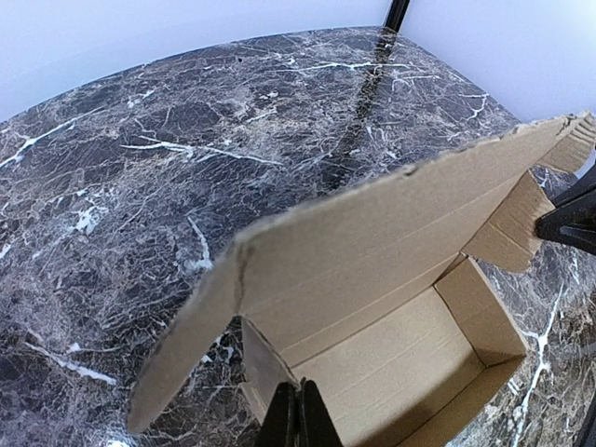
I need to know: is the surface at column 246, row 421 over 85 mm from the camera? Yes or no? yes
Which is the closer of the two, the surface at column 524, row 99 or the surface at column 44, row 21? the surface at column 44, row 21
I'm wondering how far the surface at column 84, row 88 is from the surface at column 44, row 21. 116 mm
How far do you reckon the surface at column 524, row 99 is from the surface at column 77, row 214? 793 mm
What depth would a depth sensor at the camera report for the surface at column 292, row 31? 539 mm
distance from camera to the surface at column 77, row 214? 243 mm
Estimate depth: the surface at column 84, row 88. 349 mm
